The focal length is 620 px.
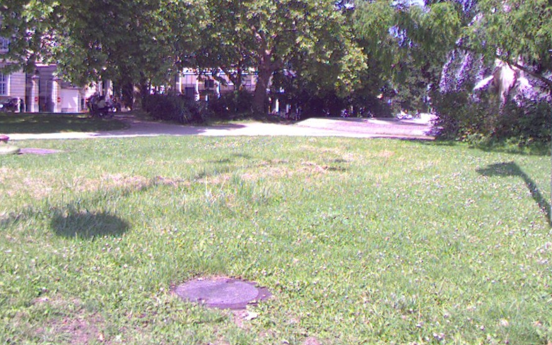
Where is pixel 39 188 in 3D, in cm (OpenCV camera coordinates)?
(-243, 17, 615)

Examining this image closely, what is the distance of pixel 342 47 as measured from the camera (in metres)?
39.7

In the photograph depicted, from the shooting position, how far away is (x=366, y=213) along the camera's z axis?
22.4 ft

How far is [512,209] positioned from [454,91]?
15742 mm

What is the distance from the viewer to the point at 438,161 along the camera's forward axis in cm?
1282

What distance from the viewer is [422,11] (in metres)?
19.1

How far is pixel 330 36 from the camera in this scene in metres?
39.3

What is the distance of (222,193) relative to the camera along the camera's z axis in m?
6.83

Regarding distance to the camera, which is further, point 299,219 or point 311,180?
point 311,180

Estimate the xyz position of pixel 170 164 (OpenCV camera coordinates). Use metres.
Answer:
(-1.52, -0.10, 8.77)

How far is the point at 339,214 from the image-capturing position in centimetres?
642

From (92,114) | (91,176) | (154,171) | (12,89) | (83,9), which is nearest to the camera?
(91,176)

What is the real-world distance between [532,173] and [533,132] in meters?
9.91

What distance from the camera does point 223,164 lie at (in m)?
9.48

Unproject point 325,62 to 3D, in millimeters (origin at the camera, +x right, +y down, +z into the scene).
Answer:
(3351, -7416, 43623)

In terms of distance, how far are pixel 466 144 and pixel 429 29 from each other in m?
4.29

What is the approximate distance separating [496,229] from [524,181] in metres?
4.19

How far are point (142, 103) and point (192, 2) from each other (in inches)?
592

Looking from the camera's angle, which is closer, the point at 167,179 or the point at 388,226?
the point at 388,226

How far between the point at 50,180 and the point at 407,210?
4.05 metres

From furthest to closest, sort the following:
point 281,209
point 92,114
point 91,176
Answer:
point 92,114 > point 91,176 > point 281,209

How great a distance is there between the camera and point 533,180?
10702 millimetres

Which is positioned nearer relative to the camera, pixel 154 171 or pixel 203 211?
pixel 203 211
